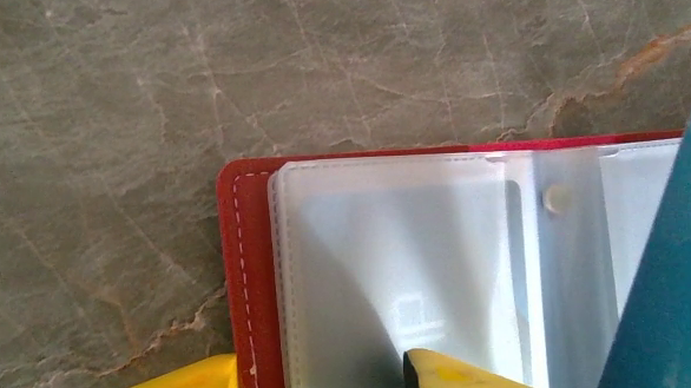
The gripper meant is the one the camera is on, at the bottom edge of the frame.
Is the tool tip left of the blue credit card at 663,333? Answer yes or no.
yes
